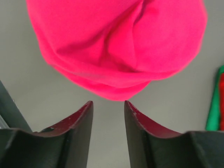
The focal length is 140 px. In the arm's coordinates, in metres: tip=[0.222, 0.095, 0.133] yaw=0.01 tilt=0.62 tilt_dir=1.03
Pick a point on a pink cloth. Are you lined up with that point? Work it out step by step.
Pink cloth: at (115, 45)
Going straight down, the gripper lands at: (88, 77)
Gap right in the image: about 0.047 m
Gap up in the image: about 0.053 m
Image right, in the arm's axes = (cos(yaw), sin(yaw)) = (cos(0.01), sin(0.01)) = (1.000, 0.010)
Image up, in the arm's axes = (-sin(yaw), cos(yaw)) = (-0.010, 1.000)
Move = gap right * image right + gap up * image up = 0.047 * (1.000, 0.010) + 0.053 * (-0.010, 1.000) = (0.046, 0.053) m
Goal = tip + move = (0.222, 0.095) + (0.046, 0.053) = (0.268, 0.148) m
Length of the move = sqrt(0.046^2 + 0.053^2) = 0.070 m
Lined up (within 0.02 m)? 0.070 >= 0.02, so no
